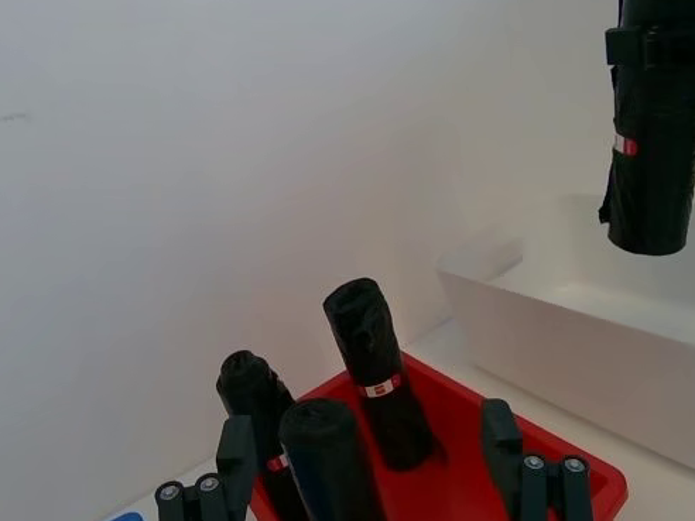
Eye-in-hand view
- Of the two, the upright black roll located at (331, 470) and point (116, 204), which is closest to the camera?
- The upright black roll located at (331, 470)
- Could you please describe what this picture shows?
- Several black, roll-like objects stand in a red container beside a white bin, with another black roll held above the bin at the upper right and dark gripper fingers at the bottom.
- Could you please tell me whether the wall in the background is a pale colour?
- Yes, the wall in the background is pale.
